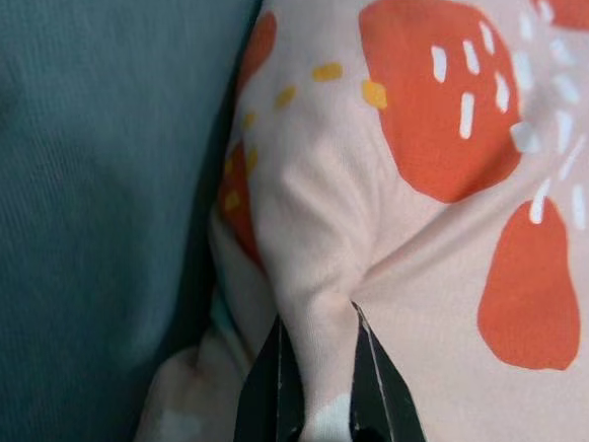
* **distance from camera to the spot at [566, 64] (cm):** 16.0
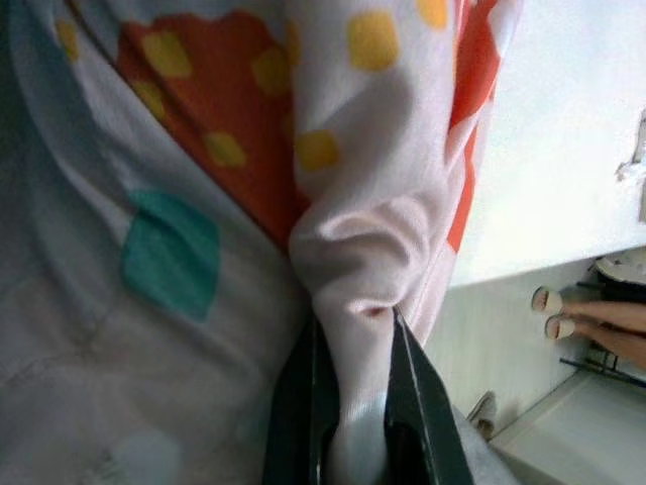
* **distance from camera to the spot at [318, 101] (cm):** 7.5
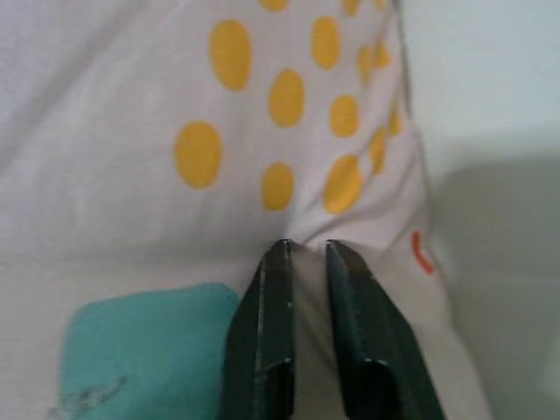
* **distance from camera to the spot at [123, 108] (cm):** 7.6
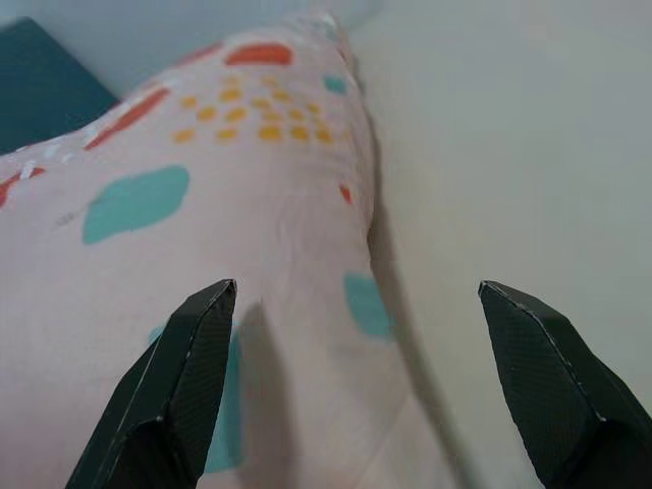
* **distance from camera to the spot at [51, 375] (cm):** 12.2
